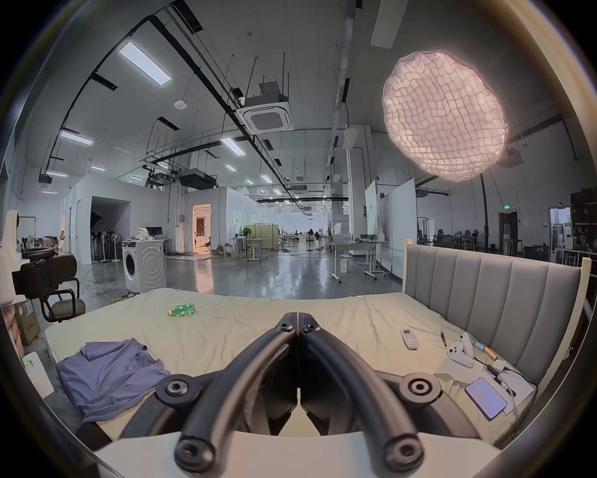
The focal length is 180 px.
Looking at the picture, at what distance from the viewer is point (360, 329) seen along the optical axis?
2.359 feet

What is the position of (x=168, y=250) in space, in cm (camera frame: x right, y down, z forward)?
(-559.9, 51.1, 628.3)

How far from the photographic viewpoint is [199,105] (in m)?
4.029

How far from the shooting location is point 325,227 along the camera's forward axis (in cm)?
740.2

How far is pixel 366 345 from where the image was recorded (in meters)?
0.586

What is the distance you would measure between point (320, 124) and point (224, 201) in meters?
4.972

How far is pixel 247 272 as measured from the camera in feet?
13.920

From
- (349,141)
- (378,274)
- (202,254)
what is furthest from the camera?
(202,254)

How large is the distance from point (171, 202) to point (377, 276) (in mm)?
8247

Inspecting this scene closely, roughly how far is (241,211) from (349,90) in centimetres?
633.4

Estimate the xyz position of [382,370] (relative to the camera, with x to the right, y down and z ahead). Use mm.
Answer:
(275, 430, 430)

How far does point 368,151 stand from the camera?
584.0cm

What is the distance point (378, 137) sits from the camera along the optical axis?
6139 mm

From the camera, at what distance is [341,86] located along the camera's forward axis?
9.899 feet

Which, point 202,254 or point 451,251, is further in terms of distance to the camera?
point 202,254

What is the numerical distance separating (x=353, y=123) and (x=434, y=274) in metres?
6.815

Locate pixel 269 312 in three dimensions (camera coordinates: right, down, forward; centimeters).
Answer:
(-16.9, 42.1, 95.3)

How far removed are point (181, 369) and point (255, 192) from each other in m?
8.192

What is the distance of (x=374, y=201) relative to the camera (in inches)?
153.20

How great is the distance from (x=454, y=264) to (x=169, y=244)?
8.556 meters

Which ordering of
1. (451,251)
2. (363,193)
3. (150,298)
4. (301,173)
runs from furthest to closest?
(301,173), (363,193), (150,298), (451,251)

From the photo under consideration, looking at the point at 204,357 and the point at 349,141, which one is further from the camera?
the point at 349,141
